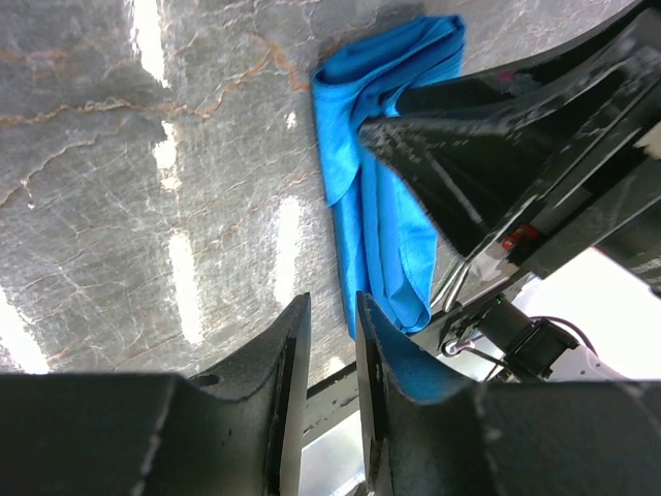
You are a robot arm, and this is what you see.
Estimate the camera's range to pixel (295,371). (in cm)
approximately 10.7cm
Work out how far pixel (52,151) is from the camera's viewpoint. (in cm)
approximately 13.4cm
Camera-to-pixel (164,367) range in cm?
approximately 24.0cm
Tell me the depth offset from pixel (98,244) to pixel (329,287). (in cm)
approximately 13.6cm
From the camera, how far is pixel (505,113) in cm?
approximately 13.2cm
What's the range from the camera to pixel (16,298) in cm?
approximately 15.8cm
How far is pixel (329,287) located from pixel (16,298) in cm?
approximately 18.9cm
